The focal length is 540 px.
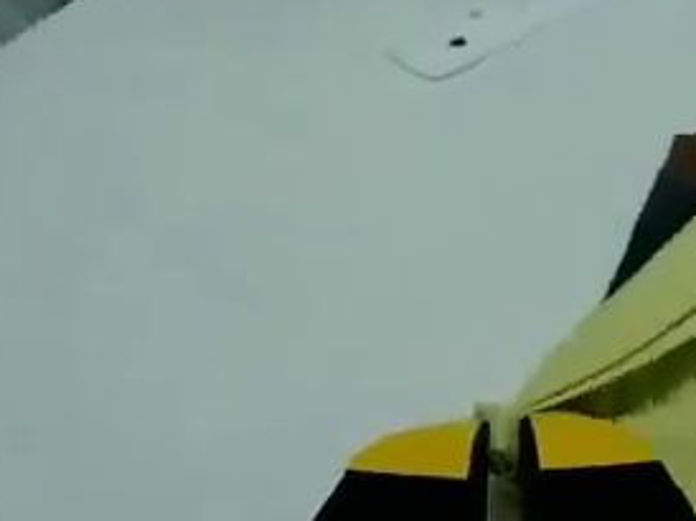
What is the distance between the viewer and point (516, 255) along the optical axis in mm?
175

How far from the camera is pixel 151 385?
185 millimetres

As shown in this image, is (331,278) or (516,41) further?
(516,41)

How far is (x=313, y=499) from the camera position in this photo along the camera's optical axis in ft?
0.47

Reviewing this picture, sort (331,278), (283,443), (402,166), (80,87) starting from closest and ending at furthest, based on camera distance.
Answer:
(283,443) → (331,278) → (402,166) → (80,87)

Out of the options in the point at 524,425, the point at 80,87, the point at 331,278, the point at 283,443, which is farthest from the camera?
the point at 80,87

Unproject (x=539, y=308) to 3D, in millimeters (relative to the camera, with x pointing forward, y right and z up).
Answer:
(160, 59, -16)

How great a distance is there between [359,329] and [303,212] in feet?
0.21

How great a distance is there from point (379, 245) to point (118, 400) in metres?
0.12

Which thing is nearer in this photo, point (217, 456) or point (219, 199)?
point (217, 456)

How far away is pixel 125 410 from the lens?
7.12 inches

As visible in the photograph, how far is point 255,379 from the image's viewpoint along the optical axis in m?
0.17

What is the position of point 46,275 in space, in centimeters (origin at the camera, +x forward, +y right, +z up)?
(24.4, -15.5, -1.4)

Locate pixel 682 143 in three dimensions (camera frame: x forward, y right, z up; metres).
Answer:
(0.176, 0.128, 0.043)

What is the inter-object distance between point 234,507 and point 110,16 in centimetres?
54.5

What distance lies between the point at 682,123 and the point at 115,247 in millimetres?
262

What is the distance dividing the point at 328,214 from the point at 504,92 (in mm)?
102

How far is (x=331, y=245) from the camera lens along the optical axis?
20.4cm

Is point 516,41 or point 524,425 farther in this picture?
point 516,41

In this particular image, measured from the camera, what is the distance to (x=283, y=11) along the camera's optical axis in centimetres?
37.2

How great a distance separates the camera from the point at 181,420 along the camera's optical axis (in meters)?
0.17

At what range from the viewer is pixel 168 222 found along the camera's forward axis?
0.24 metres

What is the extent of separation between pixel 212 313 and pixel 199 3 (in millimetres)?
357
